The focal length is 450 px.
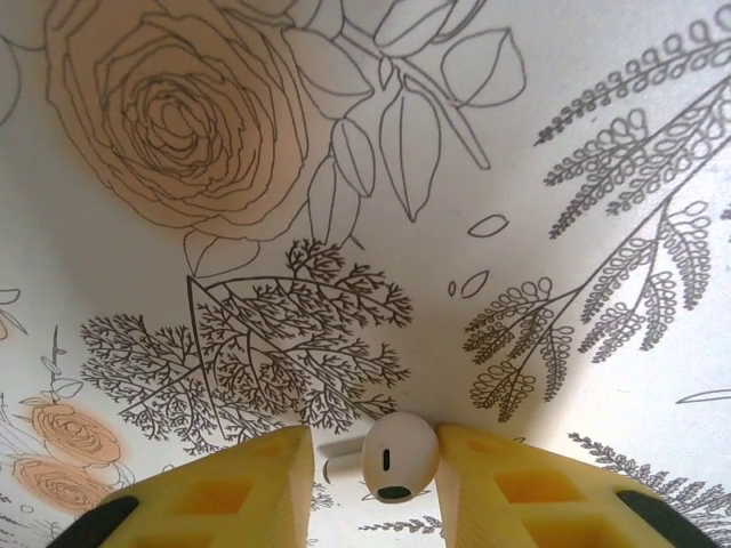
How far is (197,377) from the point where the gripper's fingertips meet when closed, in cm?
4.1

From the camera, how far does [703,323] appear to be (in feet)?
0.213

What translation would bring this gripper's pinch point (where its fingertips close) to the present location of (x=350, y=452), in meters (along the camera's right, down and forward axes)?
(-0.005, 0.005, 0.009)

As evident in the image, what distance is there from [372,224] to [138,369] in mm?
68

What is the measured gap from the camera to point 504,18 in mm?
48

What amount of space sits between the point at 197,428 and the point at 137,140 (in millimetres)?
73

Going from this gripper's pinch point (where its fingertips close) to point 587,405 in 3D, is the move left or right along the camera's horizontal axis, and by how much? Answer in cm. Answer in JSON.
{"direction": "right", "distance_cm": 3.8}

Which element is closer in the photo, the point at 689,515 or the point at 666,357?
the point at 666,357

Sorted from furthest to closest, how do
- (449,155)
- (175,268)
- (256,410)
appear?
(256,410)
(175,268)
(449,155)

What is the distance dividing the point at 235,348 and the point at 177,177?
1.43 inches

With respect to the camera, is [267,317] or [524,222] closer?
[524,222]

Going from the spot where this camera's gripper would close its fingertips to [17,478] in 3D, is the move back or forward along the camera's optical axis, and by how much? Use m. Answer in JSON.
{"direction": "forward", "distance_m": 0.057}

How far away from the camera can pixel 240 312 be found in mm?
82

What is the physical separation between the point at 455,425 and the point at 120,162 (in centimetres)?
7.5

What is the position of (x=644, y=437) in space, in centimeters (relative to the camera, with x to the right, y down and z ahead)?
(5.1, 3.0, 8.1)

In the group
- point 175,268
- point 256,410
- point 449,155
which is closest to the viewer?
point 449,155

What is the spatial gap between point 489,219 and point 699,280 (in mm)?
30

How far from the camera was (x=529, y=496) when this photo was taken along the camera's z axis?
0.236ft

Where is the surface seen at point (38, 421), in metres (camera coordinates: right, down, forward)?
(-0.093, 0.042, 0.124)

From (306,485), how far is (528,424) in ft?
0.142

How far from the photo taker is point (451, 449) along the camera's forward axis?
77mm

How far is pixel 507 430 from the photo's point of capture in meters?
0.087

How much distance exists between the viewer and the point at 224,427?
0.106m

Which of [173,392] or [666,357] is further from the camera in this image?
[173,392]

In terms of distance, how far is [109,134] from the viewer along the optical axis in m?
0.066

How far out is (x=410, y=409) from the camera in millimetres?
89

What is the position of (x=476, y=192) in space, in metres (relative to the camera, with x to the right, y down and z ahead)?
(0.015, -0.011, 0.060)
